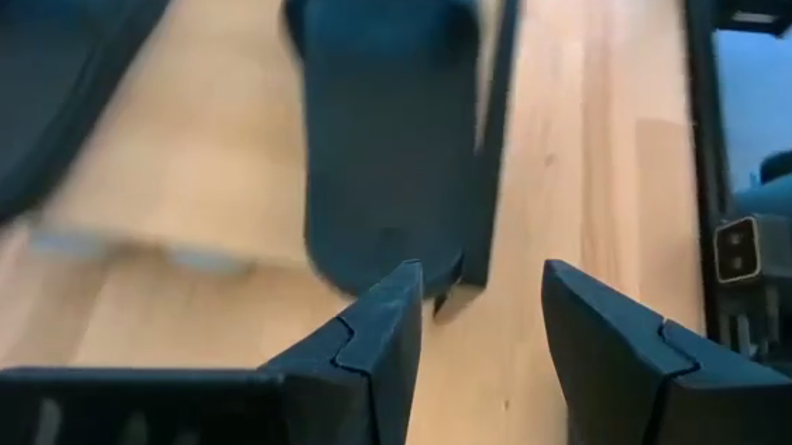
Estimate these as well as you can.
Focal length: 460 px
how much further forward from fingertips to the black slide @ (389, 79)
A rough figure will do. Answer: approx. 21 cm
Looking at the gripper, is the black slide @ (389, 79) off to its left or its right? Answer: left
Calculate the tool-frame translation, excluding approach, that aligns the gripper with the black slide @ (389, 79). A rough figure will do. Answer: left 4 cm, then up 3 cm
